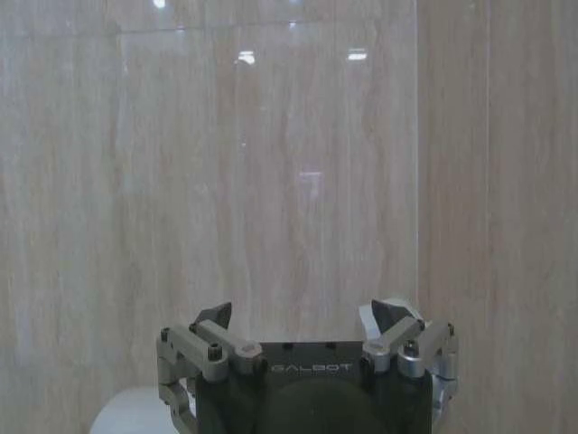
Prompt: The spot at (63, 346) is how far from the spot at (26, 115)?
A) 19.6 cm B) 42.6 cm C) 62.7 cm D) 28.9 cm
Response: B

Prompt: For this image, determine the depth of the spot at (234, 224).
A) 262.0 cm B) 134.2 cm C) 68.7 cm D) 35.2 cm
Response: C

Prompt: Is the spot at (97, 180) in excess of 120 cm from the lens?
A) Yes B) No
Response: B

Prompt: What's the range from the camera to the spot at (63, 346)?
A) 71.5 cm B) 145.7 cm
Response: A

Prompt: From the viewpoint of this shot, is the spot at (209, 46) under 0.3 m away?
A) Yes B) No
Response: B

